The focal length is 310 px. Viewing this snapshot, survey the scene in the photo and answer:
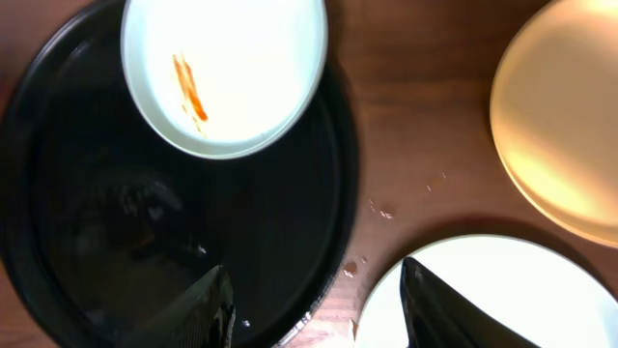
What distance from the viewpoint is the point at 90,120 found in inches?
12.24

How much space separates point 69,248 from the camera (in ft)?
1.009

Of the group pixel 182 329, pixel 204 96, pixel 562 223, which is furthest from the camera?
pixel 204 96

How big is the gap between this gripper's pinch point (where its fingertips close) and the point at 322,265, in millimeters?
167

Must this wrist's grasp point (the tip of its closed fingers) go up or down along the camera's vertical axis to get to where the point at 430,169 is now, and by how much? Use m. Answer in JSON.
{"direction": "up", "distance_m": 0.037}

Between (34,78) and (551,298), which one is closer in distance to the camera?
(551,298)

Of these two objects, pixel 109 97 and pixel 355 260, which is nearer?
pixel 355 260

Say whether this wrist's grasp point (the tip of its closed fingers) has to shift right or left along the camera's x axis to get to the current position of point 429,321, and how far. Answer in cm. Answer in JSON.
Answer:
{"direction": "right", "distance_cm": 2.9}

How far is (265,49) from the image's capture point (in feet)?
0.864

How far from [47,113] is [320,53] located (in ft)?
0.947

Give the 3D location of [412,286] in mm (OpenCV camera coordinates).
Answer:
(28, 30, 83)

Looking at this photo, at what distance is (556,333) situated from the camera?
0.736 ft

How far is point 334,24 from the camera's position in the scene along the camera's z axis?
0.271 m

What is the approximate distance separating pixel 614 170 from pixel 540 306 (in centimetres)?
11.1

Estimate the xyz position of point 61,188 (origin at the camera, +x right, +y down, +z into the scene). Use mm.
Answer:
(-247, 15, 313)

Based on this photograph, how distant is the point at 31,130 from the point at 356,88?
33.1 centimetres

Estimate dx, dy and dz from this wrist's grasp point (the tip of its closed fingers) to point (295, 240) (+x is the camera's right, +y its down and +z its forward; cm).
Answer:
(-0.8, 2.2, 16.8)

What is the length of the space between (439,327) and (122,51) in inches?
12.29

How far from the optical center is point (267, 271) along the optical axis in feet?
0.873

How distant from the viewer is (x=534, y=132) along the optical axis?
0.233m

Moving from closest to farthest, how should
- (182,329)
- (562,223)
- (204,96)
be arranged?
(182,329) → (562,223) → (204,96)

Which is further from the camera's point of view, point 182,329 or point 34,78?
point 34,78

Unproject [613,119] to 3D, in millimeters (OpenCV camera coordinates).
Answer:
(221, -38, 223)

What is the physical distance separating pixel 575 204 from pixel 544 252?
4.2cm

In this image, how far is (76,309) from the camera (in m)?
0.302

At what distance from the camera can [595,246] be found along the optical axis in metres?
0.223

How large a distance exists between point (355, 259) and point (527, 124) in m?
0.167
